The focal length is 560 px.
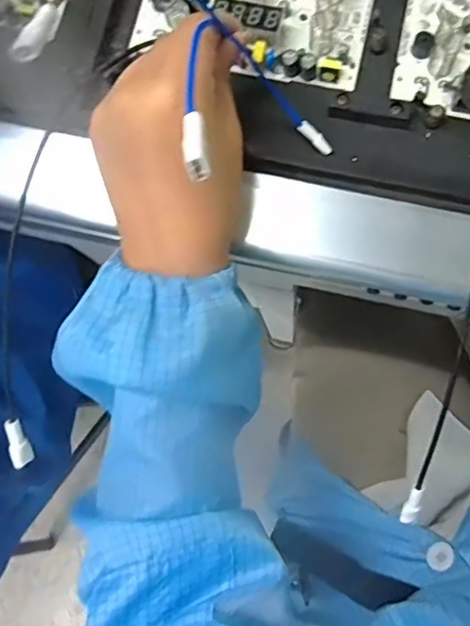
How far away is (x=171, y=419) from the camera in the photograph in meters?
0.285

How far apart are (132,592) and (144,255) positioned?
0.164 meters

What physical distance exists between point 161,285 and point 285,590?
334 mm

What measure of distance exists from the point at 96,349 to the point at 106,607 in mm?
126

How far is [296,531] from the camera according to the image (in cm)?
50.8

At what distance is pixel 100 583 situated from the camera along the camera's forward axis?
0.965 ft

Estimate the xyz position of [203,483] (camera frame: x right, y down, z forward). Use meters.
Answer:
(-0.016, 0.089, 0.305)

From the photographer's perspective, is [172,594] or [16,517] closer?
[172,594]

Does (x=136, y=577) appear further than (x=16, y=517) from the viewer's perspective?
No

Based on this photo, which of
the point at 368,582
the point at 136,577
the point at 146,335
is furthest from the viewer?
the point at 368,582

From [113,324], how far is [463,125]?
22.0 centimetres

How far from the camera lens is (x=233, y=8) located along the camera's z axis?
30.7 cm

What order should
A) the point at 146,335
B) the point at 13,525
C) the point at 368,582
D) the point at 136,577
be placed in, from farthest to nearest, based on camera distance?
the point at 13,525 → the point at 368,582 → the point at 136,577 → the point at 146,335

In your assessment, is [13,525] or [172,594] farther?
[13,525]

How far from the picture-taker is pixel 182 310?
0.260 m

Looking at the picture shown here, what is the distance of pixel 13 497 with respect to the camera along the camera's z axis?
1.687 feet

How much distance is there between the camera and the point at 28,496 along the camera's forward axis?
53.2 centimetres

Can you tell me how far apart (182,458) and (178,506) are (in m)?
0.025

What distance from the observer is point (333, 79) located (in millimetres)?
312

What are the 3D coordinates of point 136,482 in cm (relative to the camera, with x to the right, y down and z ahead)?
(-4.9, 8.5, 29.5)

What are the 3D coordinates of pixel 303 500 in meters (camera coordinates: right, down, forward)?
(0.064, 0.170, 0.522)

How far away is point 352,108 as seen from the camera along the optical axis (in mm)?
298

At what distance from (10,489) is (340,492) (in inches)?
11.13
